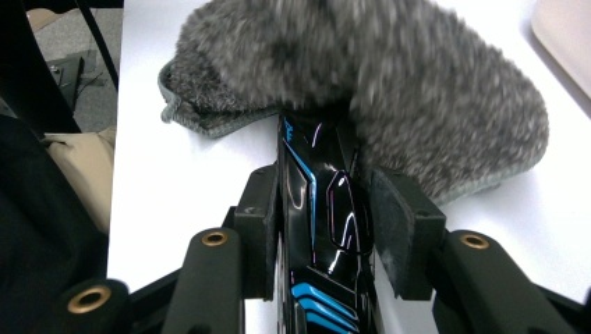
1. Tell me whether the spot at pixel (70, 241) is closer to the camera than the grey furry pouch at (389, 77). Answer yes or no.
no
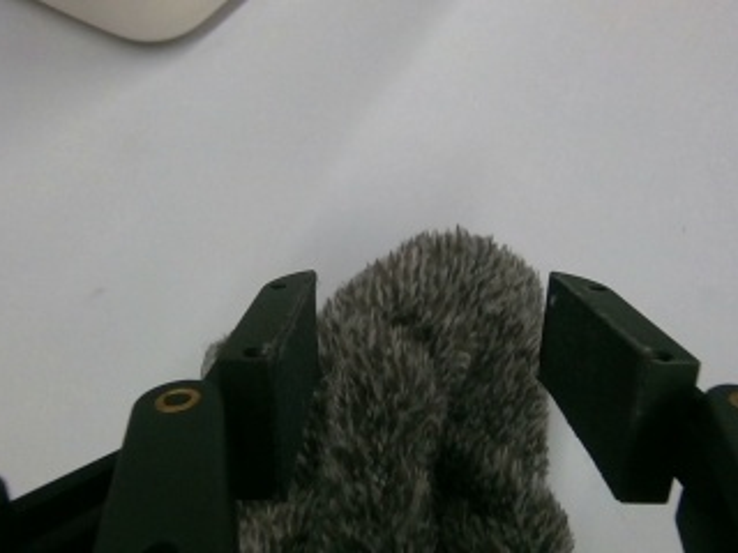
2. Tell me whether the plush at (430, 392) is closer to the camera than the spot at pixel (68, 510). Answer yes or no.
no
